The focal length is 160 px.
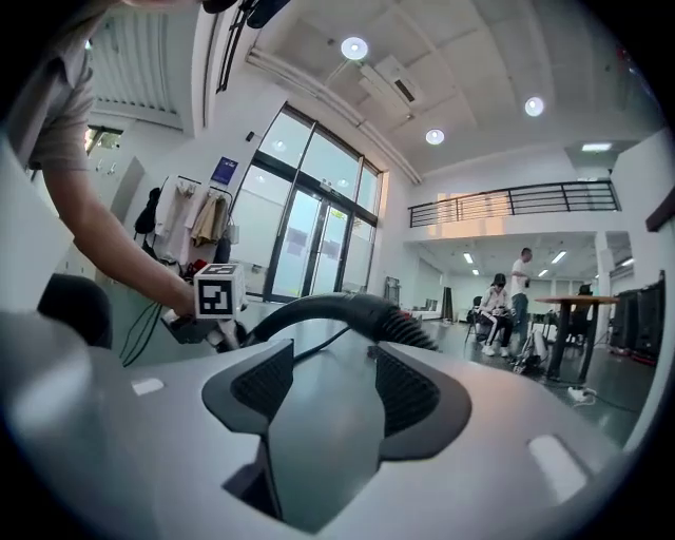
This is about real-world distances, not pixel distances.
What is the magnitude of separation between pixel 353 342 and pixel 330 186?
11.125 ft

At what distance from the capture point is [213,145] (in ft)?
6.271

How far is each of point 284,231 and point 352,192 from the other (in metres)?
2.236

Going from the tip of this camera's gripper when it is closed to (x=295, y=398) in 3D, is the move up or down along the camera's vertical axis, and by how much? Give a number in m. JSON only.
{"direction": "down", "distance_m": 0.576}

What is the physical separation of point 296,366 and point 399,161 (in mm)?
5943

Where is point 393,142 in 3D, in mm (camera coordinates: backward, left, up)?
(-4818, -2197, 4430)

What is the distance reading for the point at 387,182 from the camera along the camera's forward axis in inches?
182.09

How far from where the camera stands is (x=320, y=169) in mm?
3487

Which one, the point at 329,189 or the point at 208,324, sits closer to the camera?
the point at 208,324

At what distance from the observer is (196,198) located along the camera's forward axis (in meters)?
1.583

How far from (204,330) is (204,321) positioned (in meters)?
0.017

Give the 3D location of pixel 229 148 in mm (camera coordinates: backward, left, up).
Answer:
(-2076, 1760, 1972)

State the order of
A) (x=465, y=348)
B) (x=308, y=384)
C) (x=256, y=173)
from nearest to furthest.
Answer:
(x=308, y=384) < (x=465, y=348) < (x=256, y=173)

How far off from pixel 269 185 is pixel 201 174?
1.280 m

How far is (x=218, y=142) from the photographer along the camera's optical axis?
1.959 m

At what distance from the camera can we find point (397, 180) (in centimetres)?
486.7

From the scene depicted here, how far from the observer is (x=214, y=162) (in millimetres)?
1968

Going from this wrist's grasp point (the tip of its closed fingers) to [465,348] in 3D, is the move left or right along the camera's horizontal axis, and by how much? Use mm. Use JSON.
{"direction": "right", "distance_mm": 1876}

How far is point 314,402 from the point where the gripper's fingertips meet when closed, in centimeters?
78.3

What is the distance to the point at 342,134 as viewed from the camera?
368.5cm

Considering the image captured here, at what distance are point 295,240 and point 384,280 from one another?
2717mm

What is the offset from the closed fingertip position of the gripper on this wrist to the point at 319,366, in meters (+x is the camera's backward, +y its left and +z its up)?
(-0.874, 0.091, -0.639)

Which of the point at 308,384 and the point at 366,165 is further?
the point at 366,165

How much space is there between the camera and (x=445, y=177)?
4.319 meters

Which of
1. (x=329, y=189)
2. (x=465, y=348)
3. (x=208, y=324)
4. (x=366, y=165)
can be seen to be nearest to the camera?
(x=208, y=324)

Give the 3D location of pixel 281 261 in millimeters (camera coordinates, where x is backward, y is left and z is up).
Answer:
(-3052, 1025, 70)

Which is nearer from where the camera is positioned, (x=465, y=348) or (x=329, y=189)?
(x=465, y=348)
